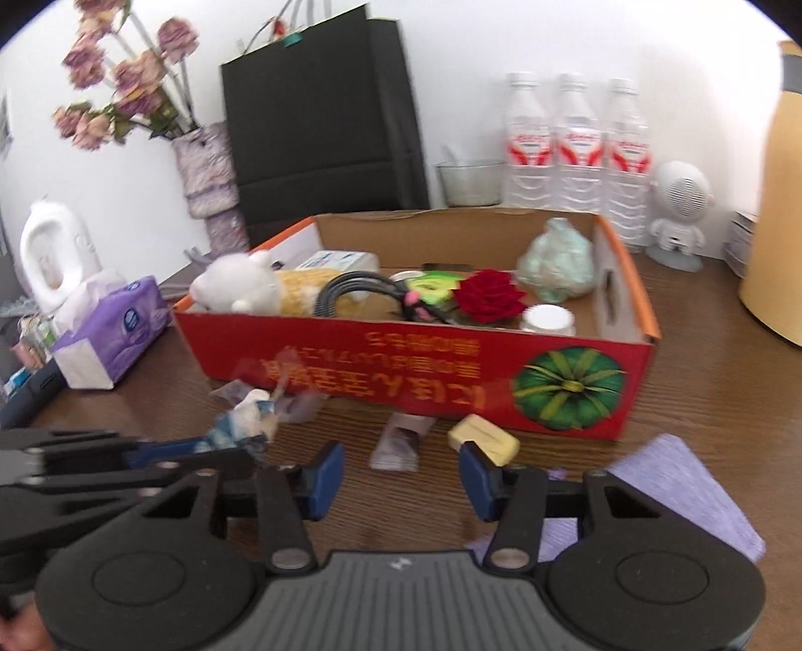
- Seen from the camera, does reaching the flower vase located at (206, 170) from its right put the hand between the small purplish sachet located at (401, 440) and the flower vase located at (206, 170)?
- Yes
- What sign is the purple tissue pack located at (111, 335)'s horizontal offset from centre if rightward counts as positive, positive or negative?
- Negative
- To slide the small purplish sachet located at (401, 440) horizontally in the image until it touches the flower vase located at (206, 170), which way does the small purplish sachet located at (401, 440) move, right or left?
- Left
- Which side edge of the image is the purple tissue pack located at (111, 335) not close to, right or left?
- Right
